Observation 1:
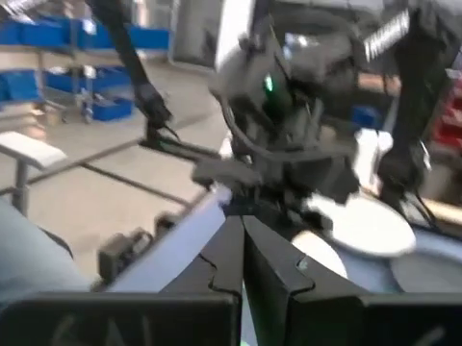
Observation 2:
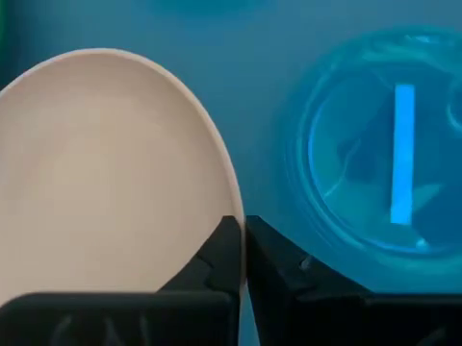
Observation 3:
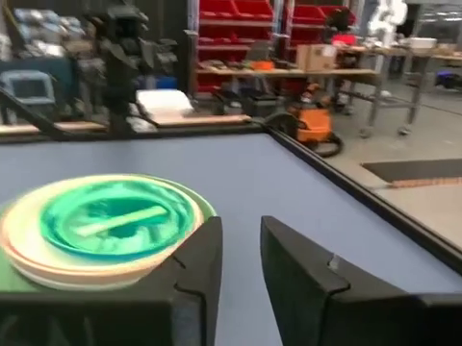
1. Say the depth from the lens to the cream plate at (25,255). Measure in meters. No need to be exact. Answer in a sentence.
Its depth is about 0.2 m.
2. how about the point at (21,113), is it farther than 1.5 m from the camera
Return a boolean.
false
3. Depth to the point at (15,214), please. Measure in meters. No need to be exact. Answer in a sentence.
It's about 0.3 m away.
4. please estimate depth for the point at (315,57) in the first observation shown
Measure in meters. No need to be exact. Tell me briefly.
0.3 m.
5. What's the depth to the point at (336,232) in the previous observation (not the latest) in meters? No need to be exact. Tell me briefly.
Maybe 0.2 m.
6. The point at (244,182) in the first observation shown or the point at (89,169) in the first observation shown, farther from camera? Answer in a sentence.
That's the point at (89,169) in the first observation shown.
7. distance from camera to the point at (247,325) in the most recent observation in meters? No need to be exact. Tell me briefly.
Maybe 0.3 m.
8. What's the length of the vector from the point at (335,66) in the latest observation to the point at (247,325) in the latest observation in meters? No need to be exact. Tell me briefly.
Somewhere around 3.6 m.
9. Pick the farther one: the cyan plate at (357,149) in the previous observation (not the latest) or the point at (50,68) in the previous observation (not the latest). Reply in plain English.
the cyan plate at (357,149) in the previous observation (not the latest)
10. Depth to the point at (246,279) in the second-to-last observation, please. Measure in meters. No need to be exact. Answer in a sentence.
It's roughly 0.1 m from the lens.
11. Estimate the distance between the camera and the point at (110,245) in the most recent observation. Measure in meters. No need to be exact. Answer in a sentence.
Its depth is about 0.3 m.
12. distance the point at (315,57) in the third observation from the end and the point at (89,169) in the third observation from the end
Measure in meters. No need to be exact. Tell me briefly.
Estimated: 2.5 m.
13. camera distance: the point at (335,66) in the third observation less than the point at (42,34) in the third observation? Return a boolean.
false
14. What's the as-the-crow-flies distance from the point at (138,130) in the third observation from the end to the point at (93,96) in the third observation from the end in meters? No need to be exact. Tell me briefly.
0.7 m or so.
